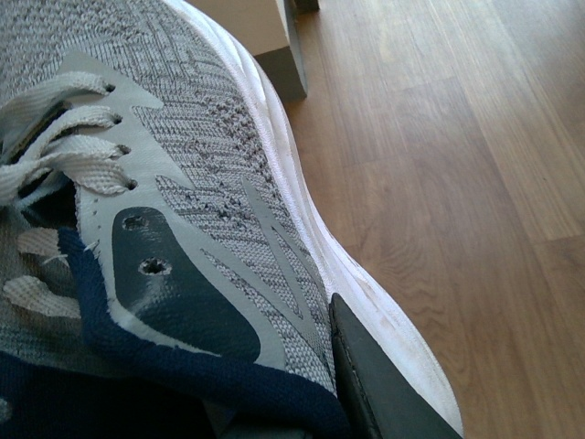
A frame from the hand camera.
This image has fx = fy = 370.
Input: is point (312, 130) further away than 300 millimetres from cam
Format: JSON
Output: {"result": true}
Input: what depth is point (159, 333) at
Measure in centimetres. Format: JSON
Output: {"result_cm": 5.7}
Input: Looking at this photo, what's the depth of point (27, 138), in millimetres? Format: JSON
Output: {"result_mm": 95}
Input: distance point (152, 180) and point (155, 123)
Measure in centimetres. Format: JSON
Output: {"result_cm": 2.3}
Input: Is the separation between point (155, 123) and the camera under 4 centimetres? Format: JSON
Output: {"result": false}
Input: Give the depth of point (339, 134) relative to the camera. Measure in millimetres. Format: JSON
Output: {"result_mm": 635}
